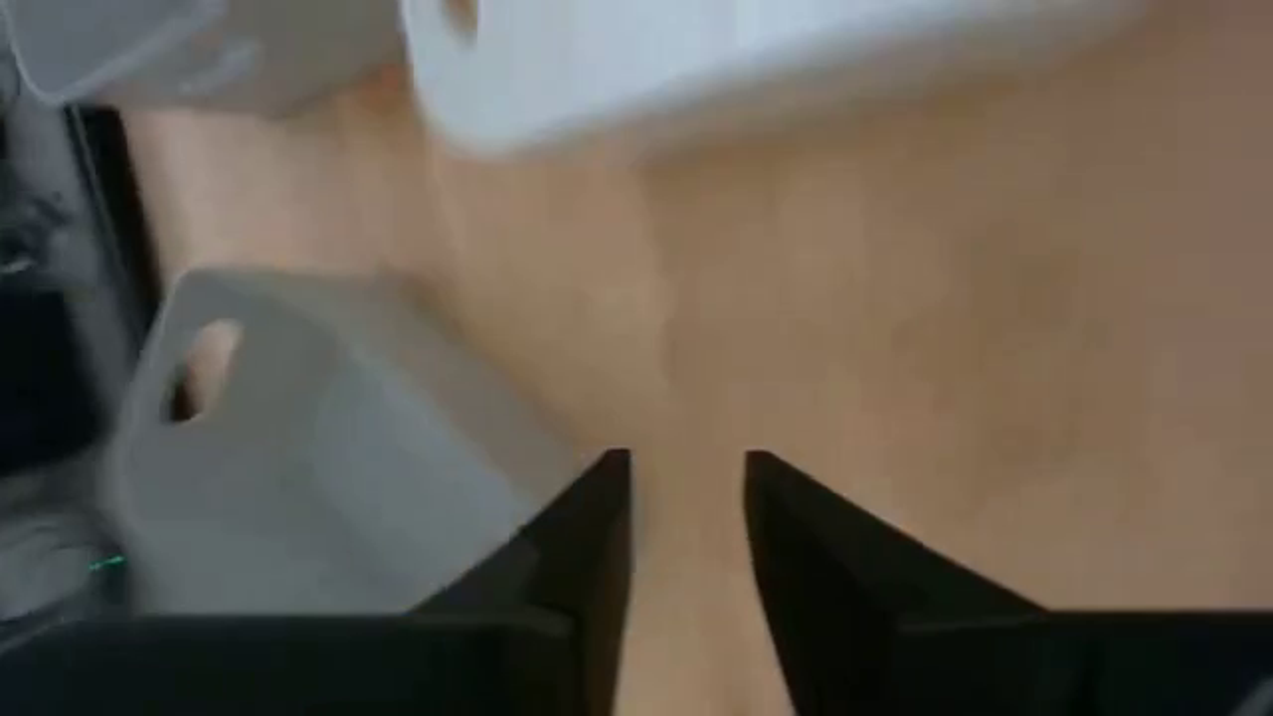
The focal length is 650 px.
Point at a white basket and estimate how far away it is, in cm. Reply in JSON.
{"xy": [364, 466], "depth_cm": 32.9}
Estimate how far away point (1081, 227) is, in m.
0.184
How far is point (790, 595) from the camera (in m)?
0.093
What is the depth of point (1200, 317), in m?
0.176
